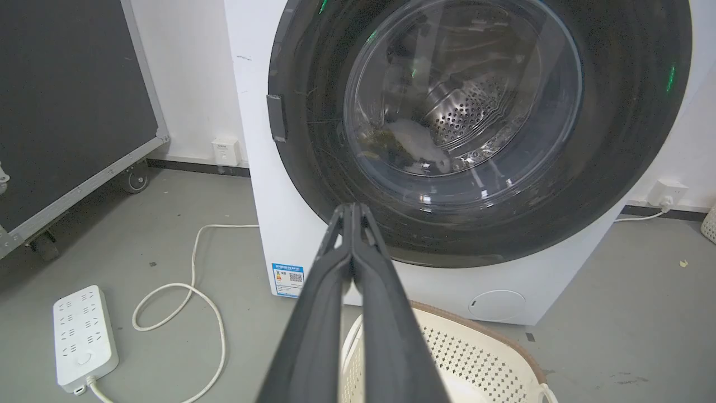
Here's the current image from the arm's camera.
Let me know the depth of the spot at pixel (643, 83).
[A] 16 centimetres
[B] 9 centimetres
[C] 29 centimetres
C

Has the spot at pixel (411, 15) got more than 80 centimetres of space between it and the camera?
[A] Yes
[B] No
B

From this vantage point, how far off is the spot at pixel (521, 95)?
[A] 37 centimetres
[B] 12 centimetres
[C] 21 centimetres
A

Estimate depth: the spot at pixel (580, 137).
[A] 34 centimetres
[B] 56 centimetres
A

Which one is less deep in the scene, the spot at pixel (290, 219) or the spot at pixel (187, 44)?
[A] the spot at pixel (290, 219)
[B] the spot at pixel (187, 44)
A

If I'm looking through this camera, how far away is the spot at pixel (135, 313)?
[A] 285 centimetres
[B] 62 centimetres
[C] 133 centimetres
B

